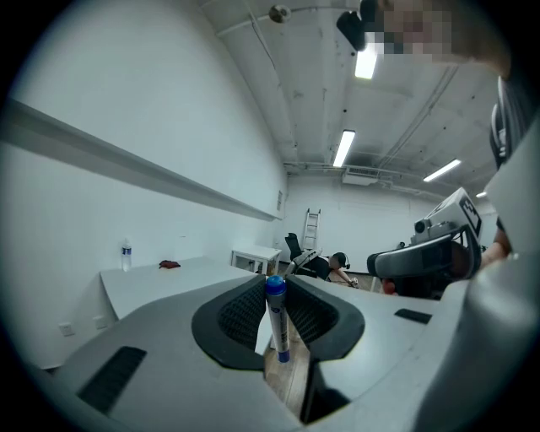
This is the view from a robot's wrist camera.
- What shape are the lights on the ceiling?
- They are long, thin rectangles.
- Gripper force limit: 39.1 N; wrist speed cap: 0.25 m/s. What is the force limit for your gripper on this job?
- 39.1 N
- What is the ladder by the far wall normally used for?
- Climbing to reach high places
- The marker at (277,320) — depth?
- About 10 cm from the camera.
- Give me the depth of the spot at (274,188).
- 268 cm from the camera.
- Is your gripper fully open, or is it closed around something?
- It is closed around something held between its jaws.
